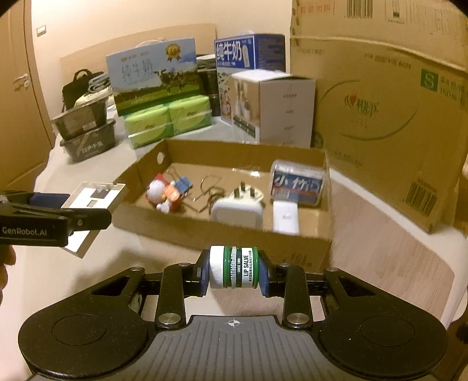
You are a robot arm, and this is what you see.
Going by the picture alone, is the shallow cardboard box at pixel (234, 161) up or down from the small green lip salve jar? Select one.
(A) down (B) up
B
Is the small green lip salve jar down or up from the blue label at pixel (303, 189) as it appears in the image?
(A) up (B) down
B
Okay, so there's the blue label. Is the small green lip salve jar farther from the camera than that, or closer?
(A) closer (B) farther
A
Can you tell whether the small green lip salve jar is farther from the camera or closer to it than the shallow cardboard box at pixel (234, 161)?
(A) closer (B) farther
A
